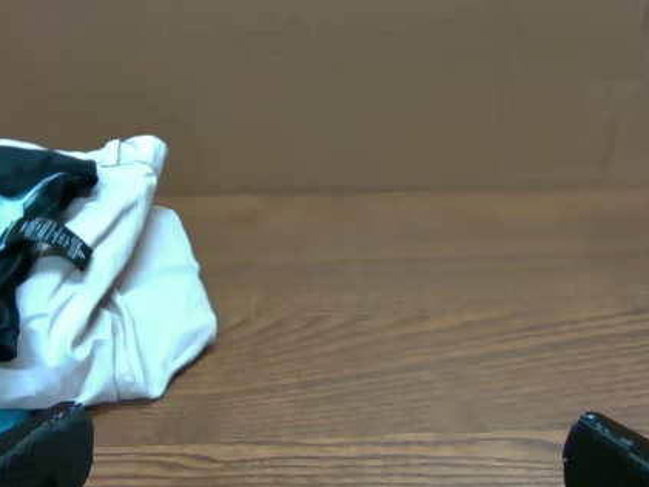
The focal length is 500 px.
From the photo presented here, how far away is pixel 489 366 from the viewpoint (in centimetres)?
34.9

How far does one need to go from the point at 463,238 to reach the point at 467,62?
19.7cm

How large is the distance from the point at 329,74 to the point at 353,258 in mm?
215

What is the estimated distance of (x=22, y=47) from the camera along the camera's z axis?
53.9 cm

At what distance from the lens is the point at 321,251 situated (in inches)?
19.54

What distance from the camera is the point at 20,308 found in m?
0.298

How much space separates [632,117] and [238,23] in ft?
1.529

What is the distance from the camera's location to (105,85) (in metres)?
0.560

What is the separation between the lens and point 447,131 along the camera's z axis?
58.9 cm

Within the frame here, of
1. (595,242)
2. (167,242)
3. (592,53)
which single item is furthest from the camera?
(592,53)

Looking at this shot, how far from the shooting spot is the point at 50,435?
8.2cm

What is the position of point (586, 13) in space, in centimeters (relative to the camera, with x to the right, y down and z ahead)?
(27.9, -24.5, 52.8)

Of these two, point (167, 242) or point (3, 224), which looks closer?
point (3, 224)

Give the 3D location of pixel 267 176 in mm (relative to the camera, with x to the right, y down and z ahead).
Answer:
(-69, -81, 614)

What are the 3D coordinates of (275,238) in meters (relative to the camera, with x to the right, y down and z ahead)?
(-0.051, -0.005, 0.521)

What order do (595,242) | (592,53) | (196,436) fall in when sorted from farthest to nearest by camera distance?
(592,53)
(595,242)
(196,436)

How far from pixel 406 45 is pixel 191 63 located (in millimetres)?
233

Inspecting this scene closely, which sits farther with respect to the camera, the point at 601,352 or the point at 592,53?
the point at 592,53

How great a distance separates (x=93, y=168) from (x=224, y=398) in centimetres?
20.5

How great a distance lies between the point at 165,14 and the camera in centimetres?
52.5

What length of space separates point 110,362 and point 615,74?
1.932 feet

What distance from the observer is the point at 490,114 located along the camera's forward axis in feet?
1.902

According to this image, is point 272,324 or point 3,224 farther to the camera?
point 272,324
